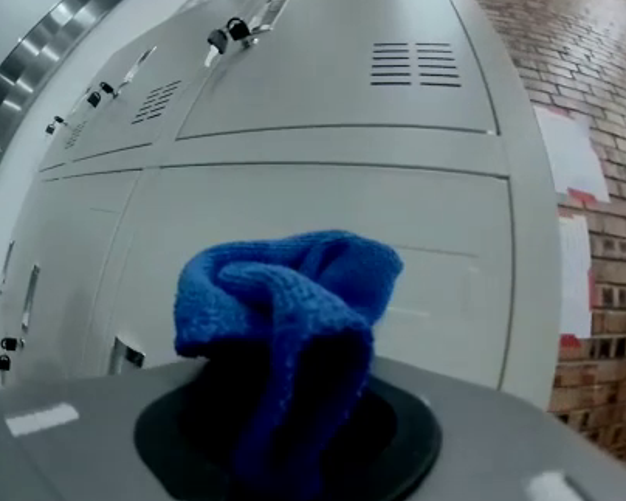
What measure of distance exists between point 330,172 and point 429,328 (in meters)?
0.099

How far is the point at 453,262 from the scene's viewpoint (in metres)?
0.107

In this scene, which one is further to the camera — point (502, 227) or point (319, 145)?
point (319, 145)

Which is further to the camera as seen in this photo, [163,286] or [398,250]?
[163,286]

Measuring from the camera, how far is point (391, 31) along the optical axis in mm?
157

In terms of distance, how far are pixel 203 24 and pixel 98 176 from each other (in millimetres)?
317

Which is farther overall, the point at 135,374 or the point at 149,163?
the point at 149,163

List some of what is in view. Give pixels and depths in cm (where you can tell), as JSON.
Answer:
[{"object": "door", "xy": [450, 233], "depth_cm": 11.1}, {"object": "cloth", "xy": [287, 295]}]

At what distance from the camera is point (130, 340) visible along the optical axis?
14.2 centimetres

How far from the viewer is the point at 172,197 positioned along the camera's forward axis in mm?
164

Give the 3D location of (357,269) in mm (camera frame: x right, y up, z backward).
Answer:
(19, -8, -99)

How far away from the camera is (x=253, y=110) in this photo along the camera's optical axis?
0.167m

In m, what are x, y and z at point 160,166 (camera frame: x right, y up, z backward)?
(-0.140, 0.075, -0.180)

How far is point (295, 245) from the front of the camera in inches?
3.94

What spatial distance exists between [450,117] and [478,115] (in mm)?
20

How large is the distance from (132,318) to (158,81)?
1.044 feet

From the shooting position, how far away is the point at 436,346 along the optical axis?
3.96 inches

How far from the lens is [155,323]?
0.458 ft
